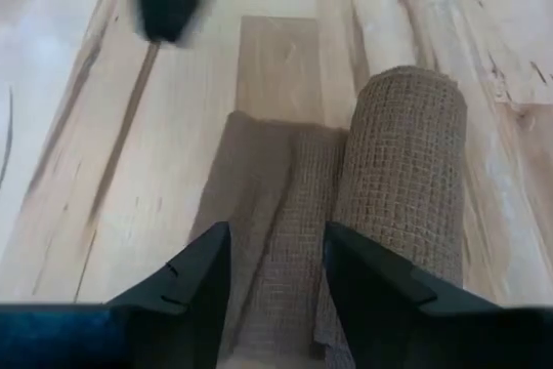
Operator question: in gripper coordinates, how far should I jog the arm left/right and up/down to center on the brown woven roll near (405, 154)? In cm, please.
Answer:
The sideways and vertical offset from the gripper's axis to the brown woven roll near (405, 154) is 4.2 centimeters right and 2.5 centimeters up.
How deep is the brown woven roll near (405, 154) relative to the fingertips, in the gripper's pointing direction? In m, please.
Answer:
To be level with the brown woven roll near (405, 154), the gripper must still advance 0.012 meters.
